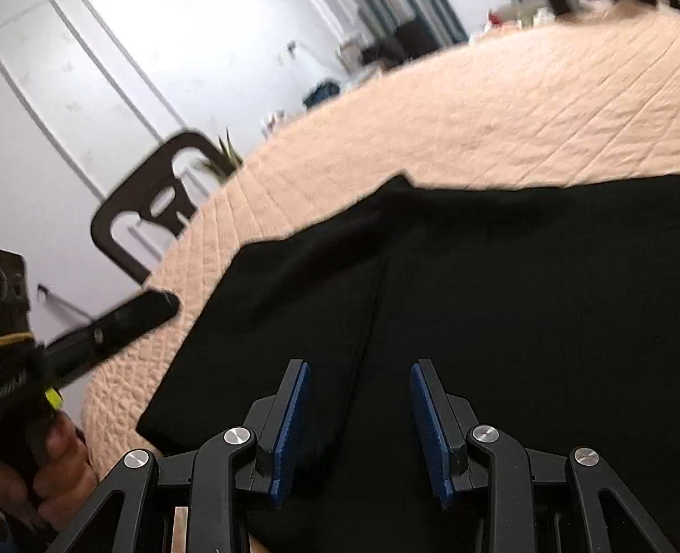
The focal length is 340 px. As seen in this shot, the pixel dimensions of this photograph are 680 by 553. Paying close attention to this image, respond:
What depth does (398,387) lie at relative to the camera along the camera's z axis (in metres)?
0.137

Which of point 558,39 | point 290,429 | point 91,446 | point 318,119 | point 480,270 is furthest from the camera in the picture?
point 318,119

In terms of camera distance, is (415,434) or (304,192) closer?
(415,434)

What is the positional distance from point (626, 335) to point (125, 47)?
85.36 inches

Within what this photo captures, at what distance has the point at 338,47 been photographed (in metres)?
2.850

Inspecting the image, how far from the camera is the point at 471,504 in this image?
0.202 feet

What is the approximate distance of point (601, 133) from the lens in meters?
0.167

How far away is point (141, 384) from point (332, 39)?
346.8cm

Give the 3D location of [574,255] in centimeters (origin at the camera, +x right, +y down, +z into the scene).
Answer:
(10.4, -1.0, 12.7)

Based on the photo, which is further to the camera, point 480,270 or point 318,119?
point 318,119

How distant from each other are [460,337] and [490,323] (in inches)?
0.57

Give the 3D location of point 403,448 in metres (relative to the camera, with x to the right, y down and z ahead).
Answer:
(0.023, 0.065, 0.116)

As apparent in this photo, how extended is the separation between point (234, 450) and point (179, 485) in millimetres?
17

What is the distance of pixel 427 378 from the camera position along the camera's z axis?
0.102m

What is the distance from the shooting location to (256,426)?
83mm

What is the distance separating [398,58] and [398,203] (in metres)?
3.649

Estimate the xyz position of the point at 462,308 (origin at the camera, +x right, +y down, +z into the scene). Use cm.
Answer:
(5.5, 1.4, 14.6)

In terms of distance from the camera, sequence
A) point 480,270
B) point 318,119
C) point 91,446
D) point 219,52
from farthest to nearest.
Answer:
point 219,52
point 318,119
point 91,446
point 480,270

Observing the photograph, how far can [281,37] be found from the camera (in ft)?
7.389

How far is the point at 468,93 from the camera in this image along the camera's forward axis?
1.067 ft

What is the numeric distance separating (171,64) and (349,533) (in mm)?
2178

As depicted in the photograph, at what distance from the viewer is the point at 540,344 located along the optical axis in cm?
11.4
